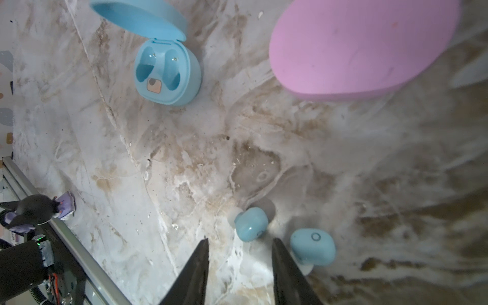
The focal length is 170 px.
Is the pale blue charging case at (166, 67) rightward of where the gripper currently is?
no
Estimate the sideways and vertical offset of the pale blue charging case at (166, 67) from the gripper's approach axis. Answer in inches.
left by 1.9 inches, then up by 3.2 inches
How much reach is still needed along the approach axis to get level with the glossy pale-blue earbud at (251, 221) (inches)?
about 0.4 inches
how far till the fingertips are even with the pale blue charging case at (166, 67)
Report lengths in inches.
about 2.7 inches
